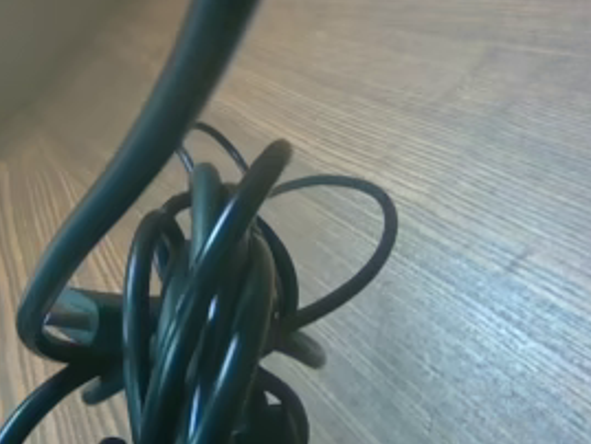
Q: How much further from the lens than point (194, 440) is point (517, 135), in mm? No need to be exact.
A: It's 254 mm deeper.
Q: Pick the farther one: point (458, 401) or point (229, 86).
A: point (229, 86)
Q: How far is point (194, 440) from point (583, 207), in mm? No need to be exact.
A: Roughly 245 mm.
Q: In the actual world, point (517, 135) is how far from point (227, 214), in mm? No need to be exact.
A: My estimate is 266 mm.
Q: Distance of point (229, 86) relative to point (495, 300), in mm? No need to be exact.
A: Somewhere around 312 mm.
